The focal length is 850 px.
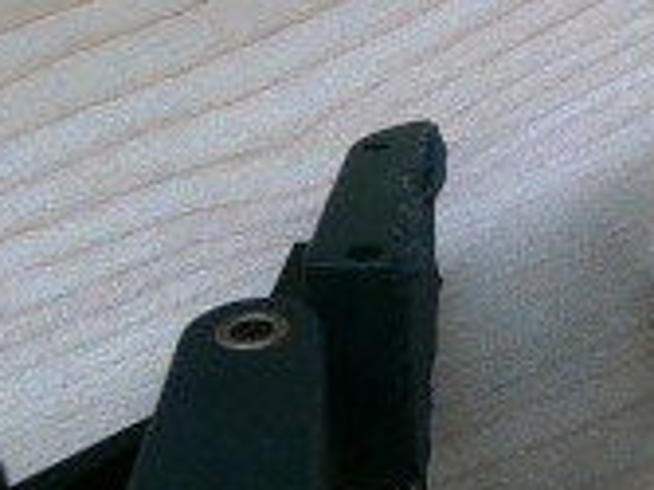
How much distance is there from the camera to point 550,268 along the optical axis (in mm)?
108

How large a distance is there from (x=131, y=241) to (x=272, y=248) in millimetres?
19

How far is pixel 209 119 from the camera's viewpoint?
126 millimetres

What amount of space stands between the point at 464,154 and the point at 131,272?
4.7 centimetres

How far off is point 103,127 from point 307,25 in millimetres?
33

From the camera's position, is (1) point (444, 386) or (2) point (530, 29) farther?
(2) point (530, 29)

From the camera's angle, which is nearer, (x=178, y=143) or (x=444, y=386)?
(x=444, y=386)

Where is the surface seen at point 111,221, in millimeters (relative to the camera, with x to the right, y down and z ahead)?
(-28, -3, 120)

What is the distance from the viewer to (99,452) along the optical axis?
0.241 feet

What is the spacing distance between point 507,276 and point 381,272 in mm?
40

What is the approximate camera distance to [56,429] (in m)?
0.109

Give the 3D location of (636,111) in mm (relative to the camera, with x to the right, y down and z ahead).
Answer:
(44, -19, 116)

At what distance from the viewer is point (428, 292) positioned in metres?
0.087

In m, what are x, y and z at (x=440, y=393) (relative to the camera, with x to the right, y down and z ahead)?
(0.014, 0.018, 0.103)

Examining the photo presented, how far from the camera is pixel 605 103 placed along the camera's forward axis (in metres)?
0.117

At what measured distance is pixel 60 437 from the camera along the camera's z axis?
0.355 ft

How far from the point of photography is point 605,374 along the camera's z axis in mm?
100

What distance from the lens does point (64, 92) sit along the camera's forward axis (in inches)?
5.17

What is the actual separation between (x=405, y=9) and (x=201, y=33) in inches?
1.22

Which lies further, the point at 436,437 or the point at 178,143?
the point at 178,143
